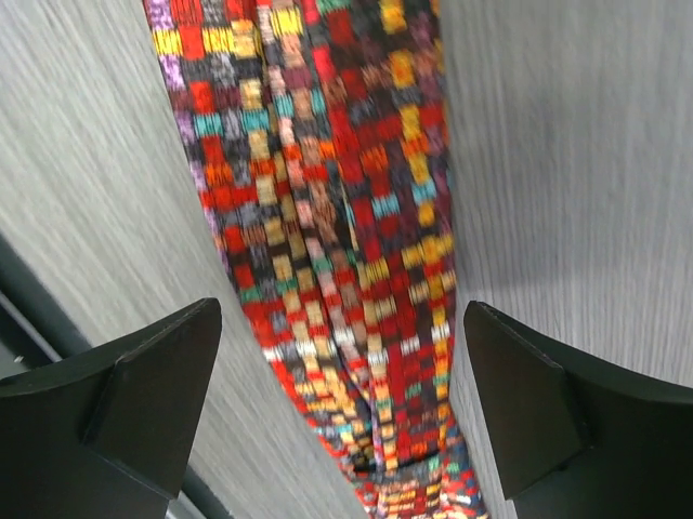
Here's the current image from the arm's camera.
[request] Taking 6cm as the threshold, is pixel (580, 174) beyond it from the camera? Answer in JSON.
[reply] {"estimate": true}
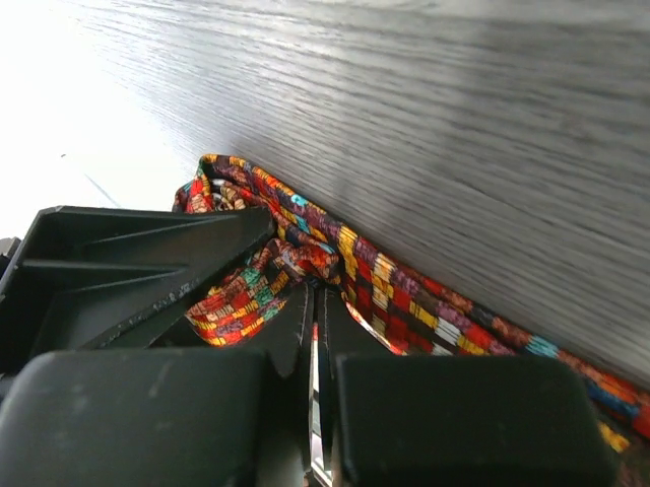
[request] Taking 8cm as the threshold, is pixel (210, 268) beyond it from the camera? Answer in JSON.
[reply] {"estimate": true}
